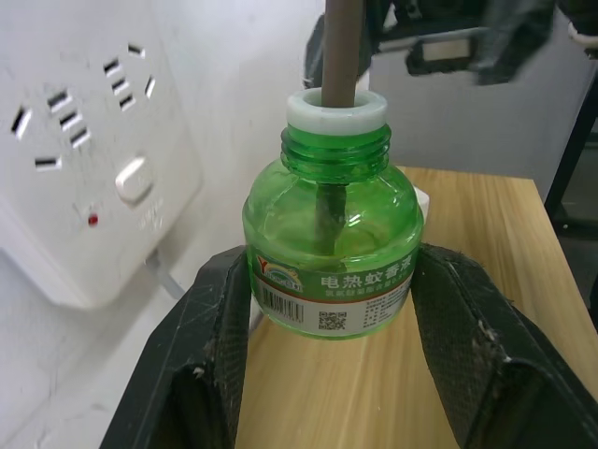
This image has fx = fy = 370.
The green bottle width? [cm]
4.2 centimetres
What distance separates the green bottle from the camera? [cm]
7.7 centimetres
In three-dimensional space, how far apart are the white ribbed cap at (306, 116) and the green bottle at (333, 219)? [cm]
2.2 centimetres
